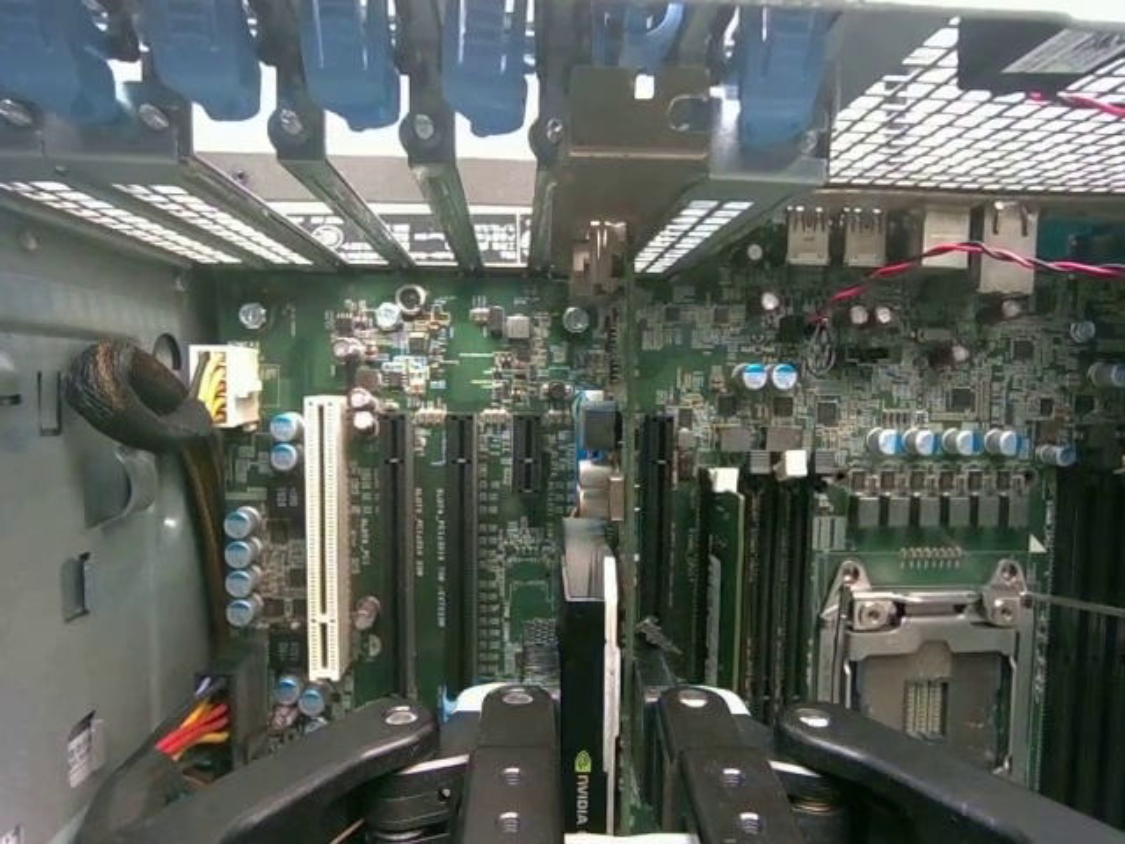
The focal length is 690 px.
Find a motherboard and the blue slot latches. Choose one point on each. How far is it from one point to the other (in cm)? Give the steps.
Motherboard: pixel (512, 352), depth ≈ 21.9 cm
Blue slot latches: pixel (343, 53), depth ≈ 9.2 cm
Difference across the image ≈ 3.0 cm
Depth difference = 21.9 − 9.2 = 12.7 cm
Distance = √(difference across the image² + depth difference²) = √(3.0² + 12.7²) = 13.0 cm
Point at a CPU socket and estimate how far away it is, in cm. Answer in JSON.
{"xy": [923, 660], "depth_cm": 23.1}
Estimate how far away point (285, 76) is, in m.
0.102
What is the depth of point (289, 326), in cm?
21.4
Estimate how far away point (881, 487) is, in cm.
22.8
